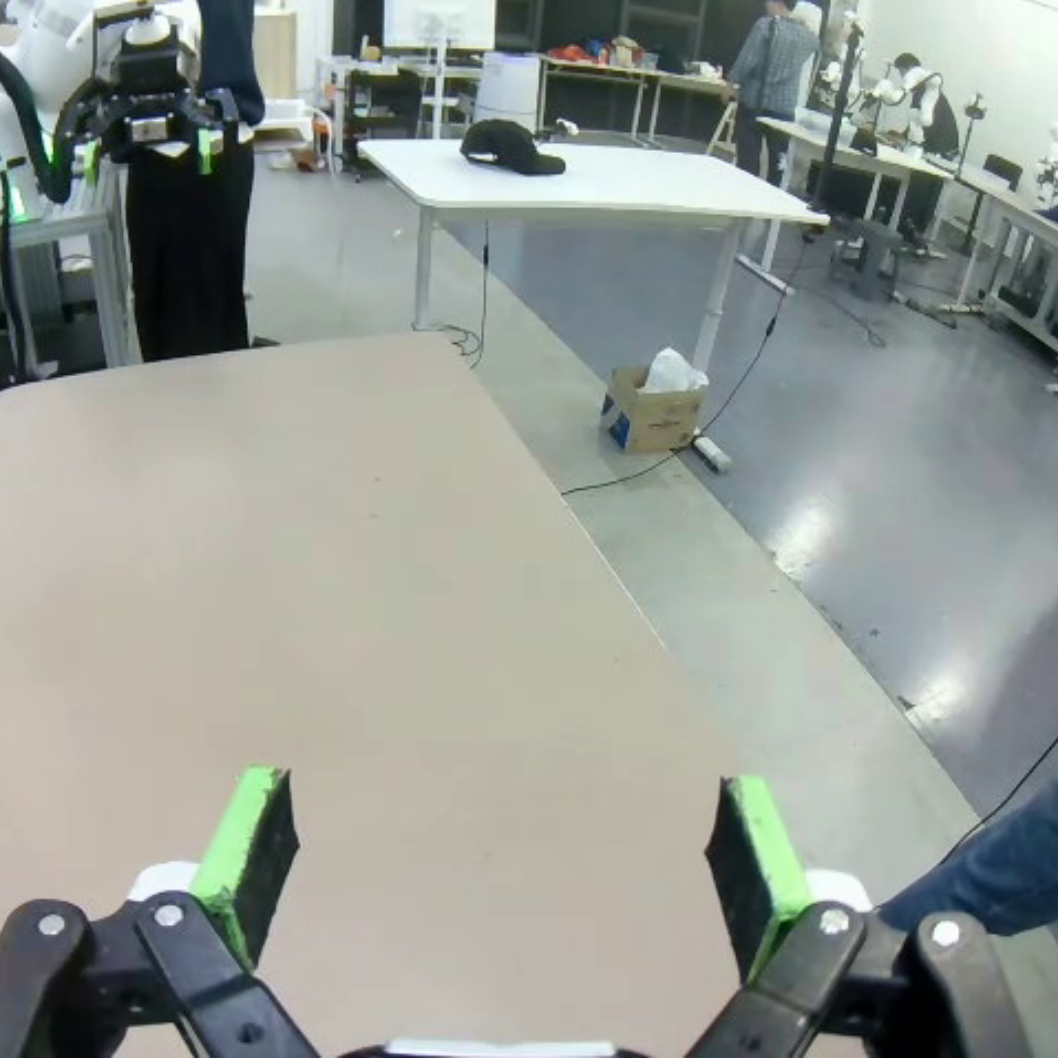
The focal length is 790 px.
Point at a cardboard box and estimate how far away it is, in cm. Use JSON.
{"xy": [646, 422], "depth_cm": 254.8}
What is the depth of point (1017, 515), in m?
2.550
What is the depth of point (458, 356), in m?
1.012
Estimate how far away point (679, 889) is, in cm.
48.2
